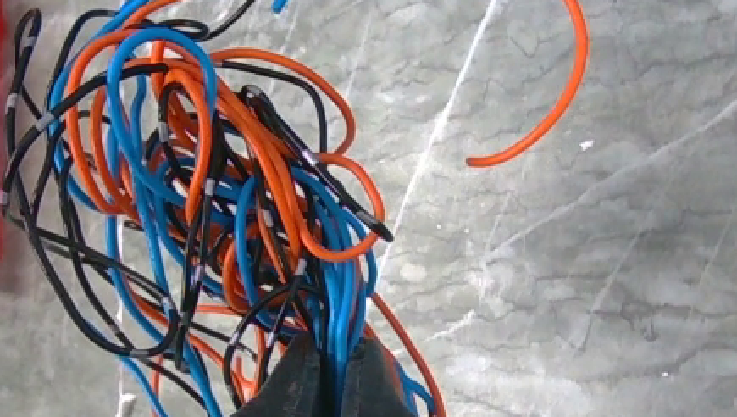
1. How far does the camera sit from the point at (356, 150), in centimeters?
~27.3 centimeters
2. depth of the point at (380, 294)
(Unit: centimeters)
~26.7 centimeters
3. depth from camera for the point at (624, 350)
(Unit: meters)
~0.223 meters
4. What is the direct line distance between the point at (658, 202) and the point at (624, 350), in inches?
~1.8 inches
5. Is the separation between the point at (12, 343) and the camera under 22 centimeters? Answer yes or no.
no
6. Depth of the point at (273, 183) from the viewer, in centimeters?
~13.2 centimeters
